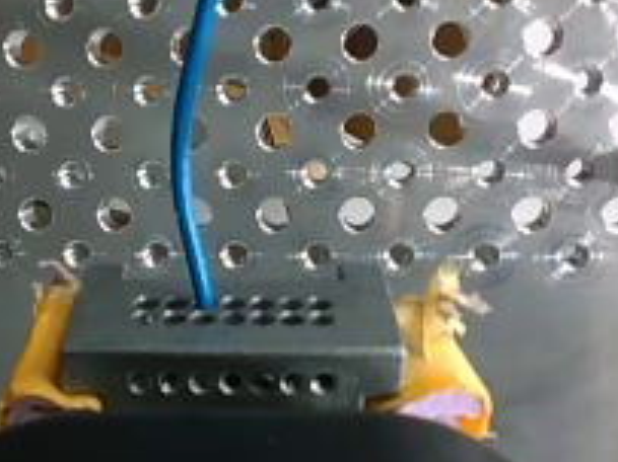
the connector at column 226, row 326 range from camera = 11.7 centimetres
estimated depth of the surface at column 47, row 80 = 22.0 centimetres
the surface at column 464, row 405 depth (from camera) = 11.7 centimetres
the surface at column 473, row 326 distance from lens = 23.0 centimetres
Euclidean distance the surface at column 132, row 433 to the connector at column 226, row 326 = 3.3 centimetres
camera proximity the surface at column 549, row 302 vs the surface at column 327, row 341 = the surface at column 327, row 341
